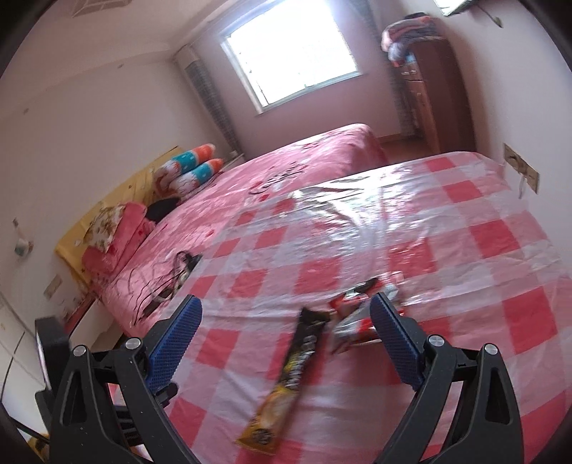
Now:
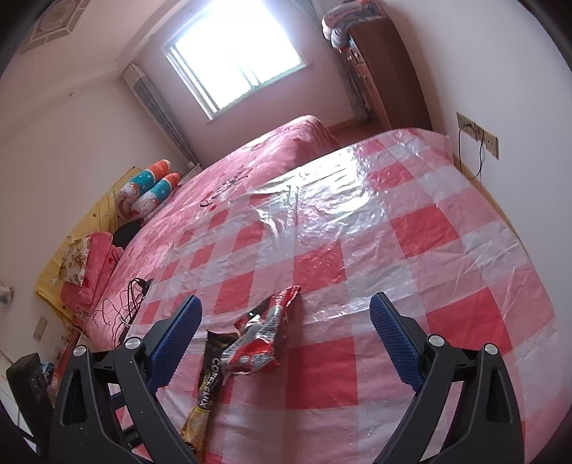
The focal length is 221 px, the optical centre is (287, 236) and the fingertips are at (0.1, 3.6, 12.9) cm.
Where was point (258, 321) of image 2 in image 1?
[368, 298]
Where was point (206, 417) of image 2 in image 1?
[293, 399]
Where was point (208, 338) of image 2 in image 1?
[301, 315]
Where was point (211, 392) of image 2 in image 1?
[302, 372]
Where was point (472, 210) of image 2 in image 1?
[528, 228]
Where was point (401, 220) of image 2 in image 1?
[477, 227]
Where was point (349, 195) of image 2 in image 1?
[429, 201]
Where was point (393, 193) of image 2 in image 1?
[468, 205]
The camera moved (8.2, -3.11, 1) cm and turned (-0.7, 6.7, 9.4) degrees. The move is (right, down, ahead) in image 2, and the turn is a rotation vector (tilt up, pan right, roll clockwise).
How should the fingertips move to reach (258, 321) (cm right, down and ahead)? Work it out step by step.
Match in image 1: (368, 298)
Lens distortion: too large to triangulate
Depth ≈ 16.6 cm
Right of the camera ≈ -2.3 cm
Down from the camera ≈ 6.8 cm
Offset = (right, down, depth) − fingertips = (-2.3, 6.8, 16.6) − (0.1, 3.6, 12.9) = (-2.4, 3.2, 3.7) cm
Between the fingers? no
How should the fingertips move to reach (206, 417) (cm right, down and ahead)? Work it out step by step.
Match in image 1: (293, 399)
Lens distortion: too large to triangulate
Depth ≈ 13.7 cm
Right of the camera ≈ -7.3 cm
Down from the camera ≈ 16.3 cm
Offset = (right, down, depth) − fingertips = (-7.3, 16.3, 13.7) − (0.1, 3.6, 12.9) = (-7.4, 12.7, 0.8) cm
Between the fingers? no
